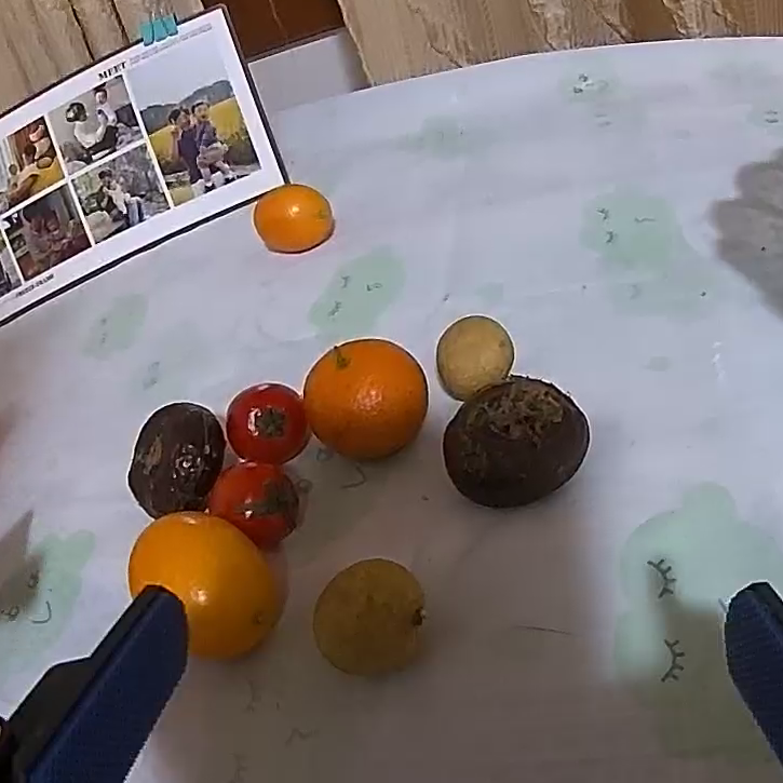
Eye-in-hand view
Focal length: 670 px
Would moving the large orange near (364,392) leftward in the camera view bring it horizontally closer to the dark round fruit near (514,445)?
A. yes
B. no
B
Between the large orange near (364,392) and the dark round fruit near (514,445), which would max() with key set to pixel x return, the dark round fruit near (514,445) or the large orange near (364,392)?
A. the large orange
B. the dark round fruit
B
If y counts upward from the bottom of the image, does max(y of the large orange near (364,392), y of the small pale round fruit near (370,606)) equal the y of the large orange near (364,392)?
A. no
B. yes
B
